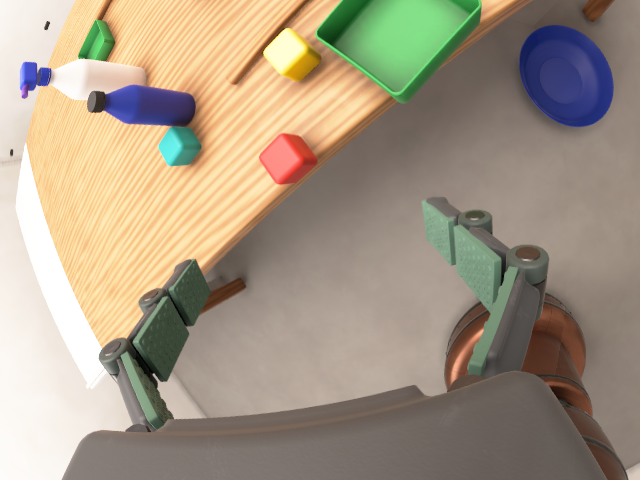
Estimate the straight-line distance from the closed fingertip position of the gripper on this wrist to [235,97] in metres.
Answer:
0.360

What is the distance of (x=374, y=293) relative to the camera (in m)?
1.185

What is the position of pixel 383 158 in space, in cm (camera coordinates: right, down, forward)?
(22.1, -28.4, 106.3)

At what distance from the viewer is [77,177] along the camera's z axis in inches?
27.25

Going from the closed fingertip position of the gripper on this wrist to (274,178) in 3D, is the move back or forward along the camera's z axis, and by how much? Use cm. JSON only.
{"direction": "forward", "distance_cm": 20.3}

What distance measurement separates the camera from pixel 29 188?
0.947 meters

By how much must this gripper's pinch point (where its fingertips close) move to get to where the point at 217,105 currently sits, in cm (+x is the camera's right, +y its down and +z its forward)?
(-15.4, -21.6, 27.5)

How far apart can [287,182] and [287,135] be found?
58mm

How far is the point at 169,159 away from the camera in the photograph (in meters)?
0.443

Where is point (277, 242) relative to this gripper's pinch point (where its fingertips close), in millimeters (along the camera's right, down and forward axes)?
(-172, 4, 1147)

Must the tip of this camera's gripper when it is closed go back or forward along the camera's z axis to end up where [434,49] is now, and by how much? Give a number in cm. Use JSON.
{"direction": "forward", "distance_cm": 13.4}

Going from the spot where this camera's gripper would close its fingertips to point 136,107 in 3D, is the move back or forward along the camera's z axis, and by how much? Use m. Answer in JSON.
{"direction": "forward", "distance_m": 0.190}

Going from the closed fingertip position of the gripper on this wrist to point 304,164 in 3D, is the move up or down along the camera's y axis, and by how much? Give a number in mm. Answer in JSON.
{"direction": "up", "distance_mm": 95}

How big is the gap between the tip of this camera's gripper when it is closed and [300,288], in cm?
116.8

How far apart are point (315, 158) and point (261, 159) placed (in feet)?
0.220

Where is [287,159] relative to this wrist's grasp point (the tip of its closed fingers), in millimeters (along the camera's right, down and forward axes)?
(-32, -100, 190)

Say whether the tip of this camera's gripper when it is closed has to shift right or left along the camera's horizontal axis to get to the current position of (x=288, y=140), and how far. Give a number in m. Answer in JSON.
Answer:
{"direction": "left", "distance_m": 0.031}

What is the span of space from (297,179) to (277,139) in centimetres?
6.1

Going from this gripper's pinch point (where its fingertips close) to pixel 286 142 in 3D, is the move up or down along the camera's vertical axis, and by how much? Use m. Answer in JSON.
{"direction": "up", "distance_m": 0.120}

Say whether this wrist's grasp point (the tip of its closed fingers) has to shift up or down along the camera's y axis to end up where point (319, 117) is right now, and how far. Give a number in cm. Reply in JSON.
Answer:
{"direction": "up", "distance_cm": 16.3}
